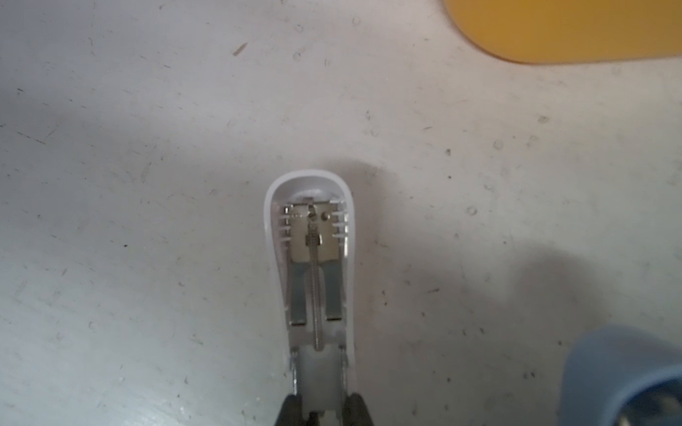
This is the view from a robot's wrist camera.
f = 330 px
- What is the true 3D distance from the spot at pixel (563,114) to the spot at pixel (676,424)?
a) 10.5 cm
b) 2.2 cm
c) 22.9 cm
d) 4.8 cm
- a
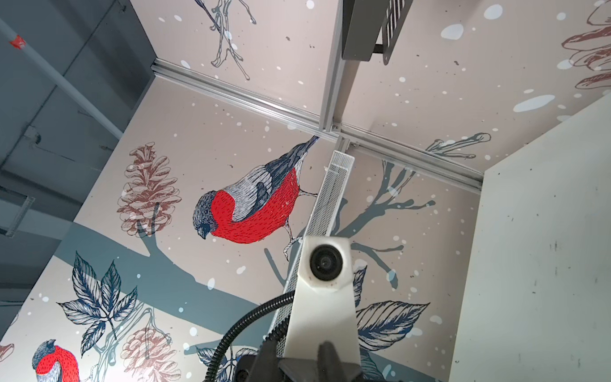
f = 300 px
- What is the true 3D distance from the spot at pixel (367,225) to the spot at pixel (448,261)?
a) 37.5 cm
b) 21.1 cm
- b
